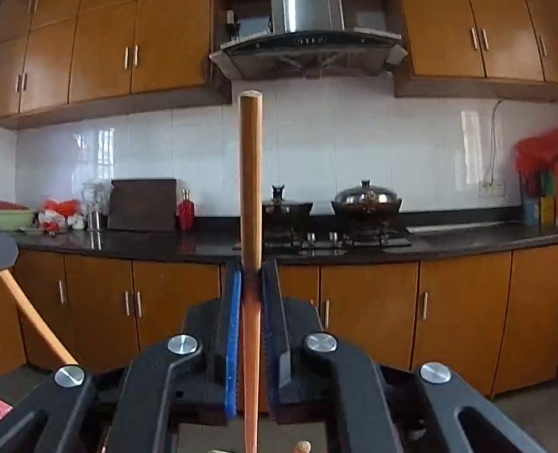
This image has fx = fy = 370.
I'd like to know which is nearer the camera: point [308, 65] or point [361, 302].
Point [361, 302]
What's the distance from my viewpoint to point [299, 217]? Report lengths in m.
1.59 m
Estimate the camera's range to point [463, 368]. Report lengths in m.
1.35 m
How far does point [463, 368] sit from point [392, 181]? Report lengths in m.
1.01 m
